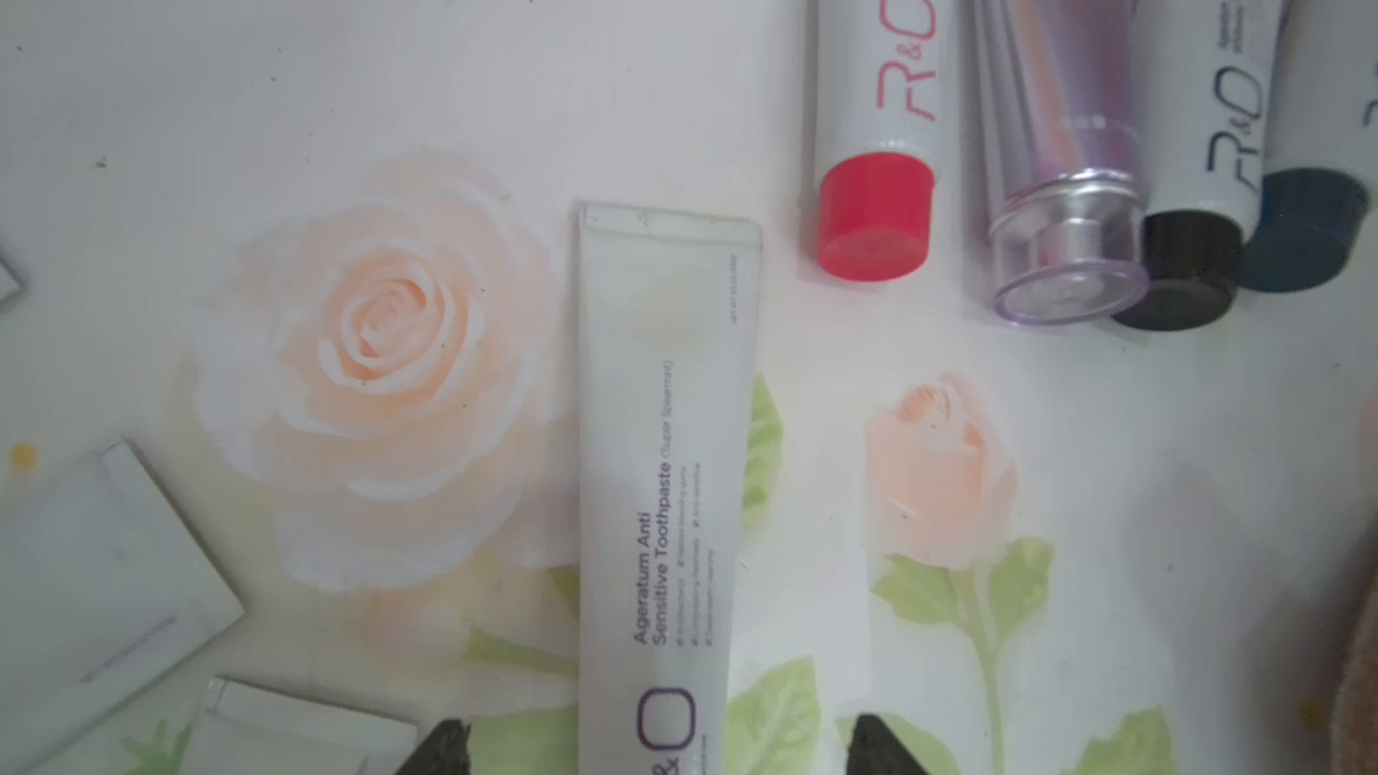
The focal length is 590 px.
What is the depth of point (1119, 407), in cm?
15.9
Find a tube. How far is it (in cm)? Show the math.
Position in the image: (662, 477)
Edges: (581, 582), (733, 586)
Apparent span = √((733 − 581)² + (586 − 582)²) = 152 px
Physical span ≈ 3.5 cm
Depth = focal length × physical span / apparent span = 590 × 3.5 / 152 = 13.6 cm
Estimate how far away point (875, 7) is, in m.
0.142
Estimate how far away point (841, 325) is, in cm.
15.5
